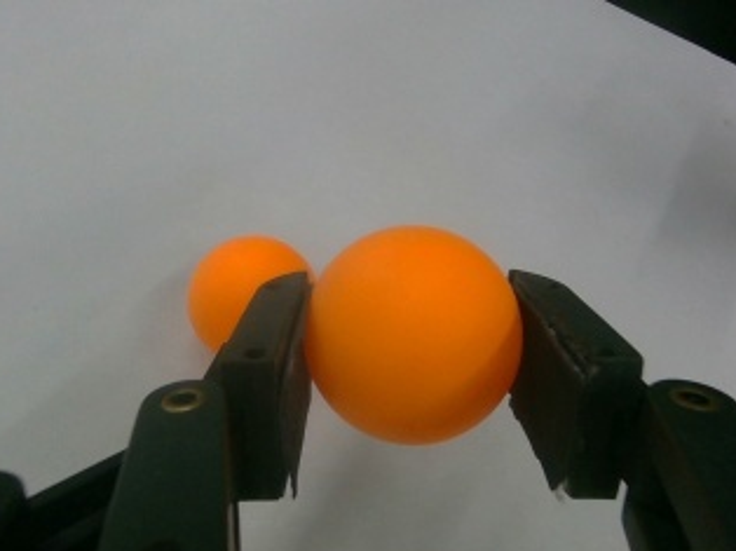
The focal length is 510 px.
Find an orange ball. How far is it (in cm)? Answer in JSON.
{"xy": [413, 334], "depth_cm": 7.1}
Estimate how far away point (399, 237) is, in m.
0.080
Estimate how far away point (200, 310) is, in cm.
14.6
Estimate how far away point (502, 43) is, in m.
0.322
